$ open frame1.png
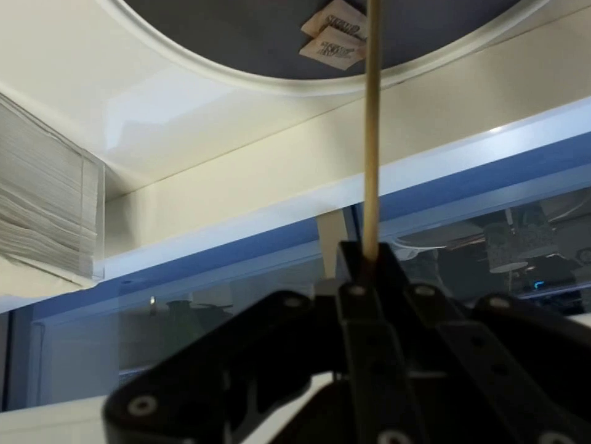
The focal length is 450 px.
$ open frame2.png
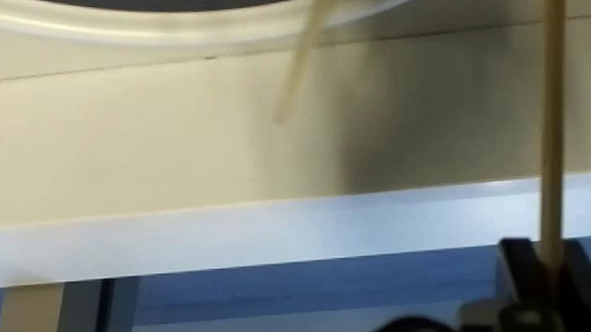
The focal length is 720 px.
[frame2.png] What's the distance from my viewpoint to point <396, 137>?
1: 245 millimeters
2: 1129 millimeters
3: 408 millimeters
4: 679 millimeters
3: 408 millimeters
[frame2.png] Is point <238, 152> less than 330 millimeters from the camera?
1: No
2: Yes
1: No
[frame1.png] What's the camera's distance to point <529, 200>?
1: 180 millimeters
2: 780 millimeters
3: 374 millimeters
2: 780 millimeters
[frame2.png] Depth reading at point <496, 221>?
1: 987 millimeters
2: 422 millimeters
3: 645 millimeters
2: 422 millimeters
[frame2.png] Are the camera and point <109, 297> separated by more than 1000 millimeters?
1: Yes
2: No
2: No
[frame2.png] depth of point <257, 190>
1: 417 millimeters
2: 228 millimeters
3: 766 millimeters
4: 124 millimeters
1: 417 millimeters
